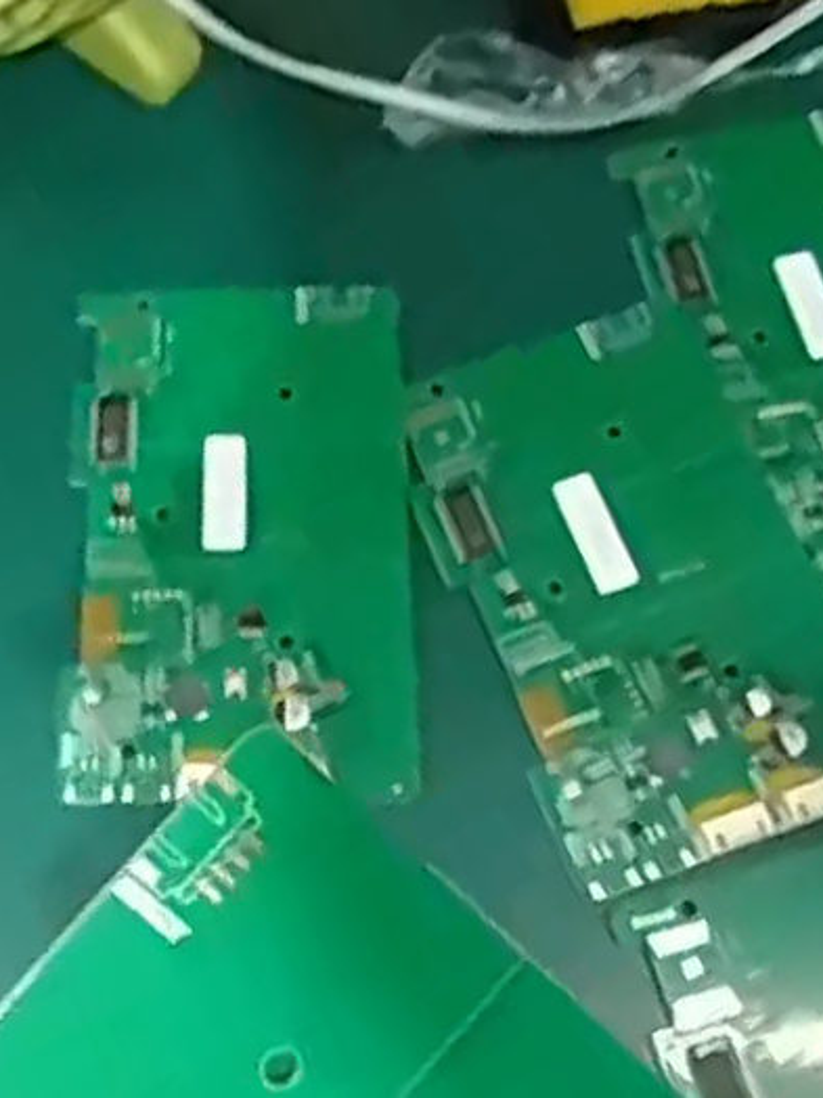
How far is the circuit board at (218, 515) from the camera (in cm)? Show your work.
Edge pixels: (171, 289), (171, 801)
True size: about 12.3 cm
Apparent size = 801 - 289 = 512 px
Focal length: about 1460 px
Distance = focal length * true size / apparent size = 1460 * 12.3 / 512 = 35.1 cm
